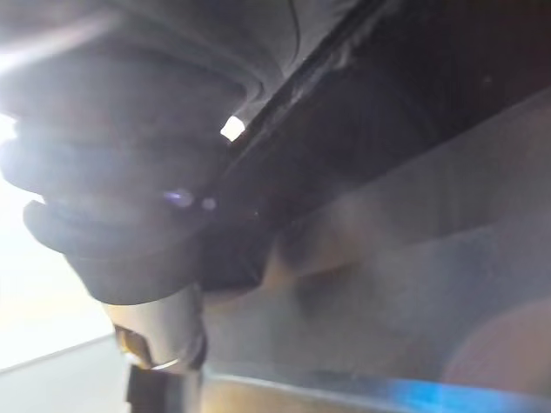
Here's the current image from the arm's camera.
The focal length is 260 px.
(1) What's the range from the camera to the spot at (440, 62)? No need to be exact.
Solution: About 7cm
(2) What's the range from the camera to the spot at (312, 165)? No need to be exact.
Solution: About 10cm
(3) What's the range from the camera to the spot at (317, 52)? No need to be exact.
Solution: About 8cm
(4) What's the range from the camera to the spot at (171, 288)? No need to be exact.
Solution: About 8cm
